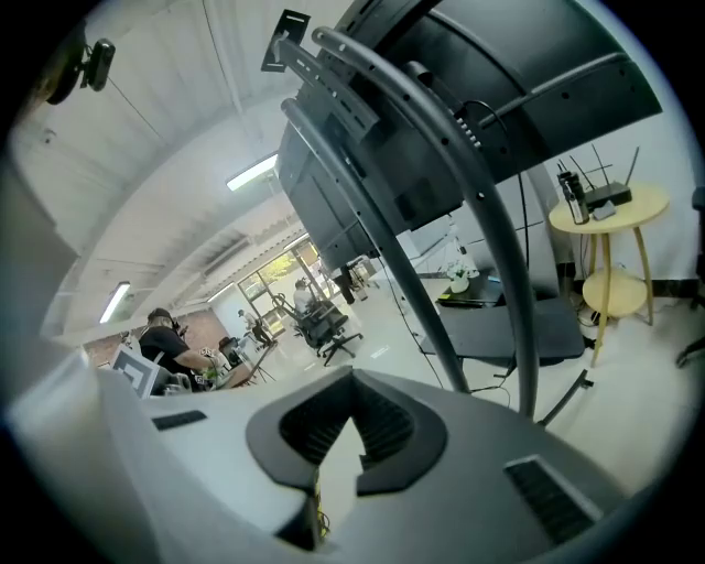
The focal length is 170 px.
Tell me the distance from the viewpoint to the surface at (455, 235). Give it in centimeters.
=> Estimated at 120.7 cm.
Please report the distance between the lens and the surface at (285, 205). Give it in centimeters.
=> Approximately 347.3 cm.
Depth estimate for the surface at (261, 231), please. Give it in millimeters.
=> Looks like 3911 mm.
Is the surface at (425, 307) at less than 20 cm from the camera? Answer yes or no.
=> No.
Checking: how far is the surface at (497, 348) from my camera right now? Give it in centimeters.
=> The camera is 34.4 cm from the surface at (497, 348).
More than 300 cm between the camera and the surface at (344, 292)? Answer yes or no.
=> Yes.
